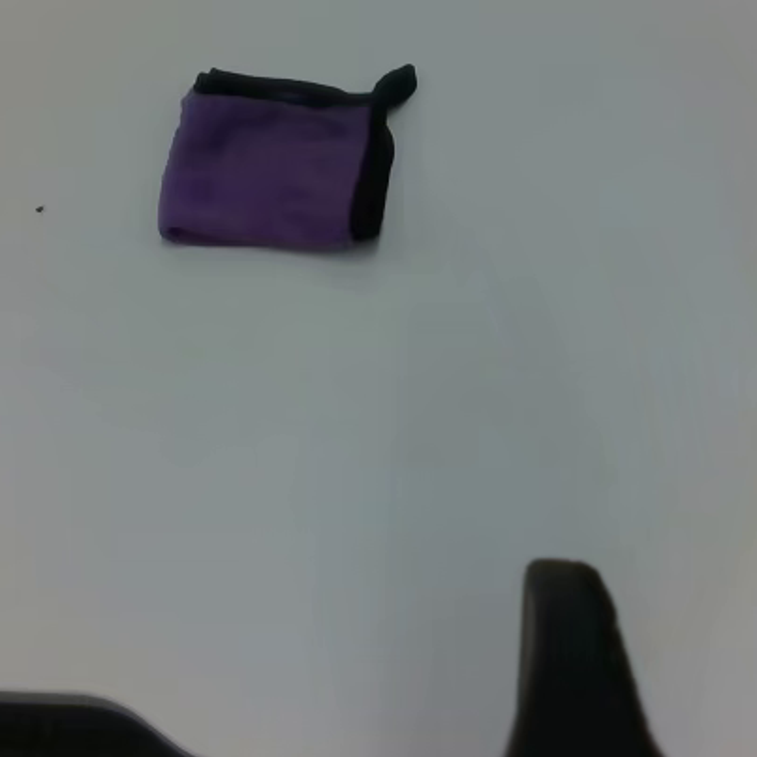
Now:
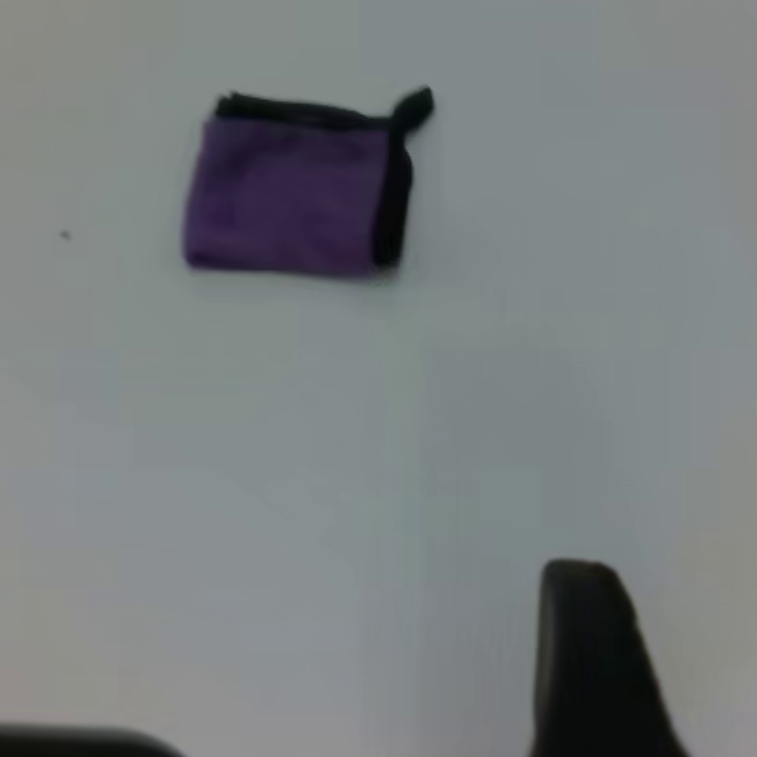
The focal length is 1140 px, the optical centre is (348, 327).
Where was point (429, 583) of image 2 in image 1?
[406, 560]
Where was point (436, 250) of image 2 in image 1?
[416, 228]
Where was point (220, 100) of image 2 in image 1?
[200, 76]
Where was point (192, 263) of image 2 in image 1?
[169, 238]
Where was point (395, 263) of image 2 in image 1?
[374, 240]
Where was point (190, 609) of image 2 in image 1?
[165, 586]
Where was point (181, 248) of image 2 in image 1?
[158, 224]
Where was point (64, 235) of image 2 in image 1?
[40, 211]
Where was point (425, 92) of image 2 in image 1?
[408, 70]
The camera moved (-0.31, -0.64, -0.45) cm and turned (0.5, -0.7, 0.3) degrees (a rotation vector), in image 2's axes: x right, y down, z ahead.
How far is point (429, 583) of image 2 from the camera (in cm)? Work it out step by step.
Same point in image 1: (406, 560)
Lens distortion: small
With the camera's turn undone = (406, 560) rotated by (-0.5, 0.7, -0.3) degrees = (421, 570)
Parallax in y = 570 − 583 = -13 px
Pixels from centre = 570 − 327 = 243 px
Depth = (focal length × move down − pixels from centre × move ahead) ÷ parallax = (1140 × (-0.64) − 243 × (-0.45)) ÷ (-13) = (-729.6 − (-109.35)) ÷ (-13) = -620.25 ÷ (-13) = 47.7 cm
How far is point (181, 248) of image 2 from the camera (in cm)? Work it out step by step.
Same point in image 1: (158, 224)
Lens distortion: small
With the camera's turn undone = (158, 224) rotated by (-0.5, 0.7, -0.3) degrees = (172, 235)
Parallax in y = 235 − 248 = -13 px
Pixels from centre = 235 − 327 = -92 px
Depth = (focal length × move down − pixels from centre × move ahead) ÷ parallax = (1140 × (-0.64) − (-92) × (-0.45)) ÷ (-13) = (-729.6 − 41.4) ÷ (-13) = -771 ÷ (-13) = 59.3 cm
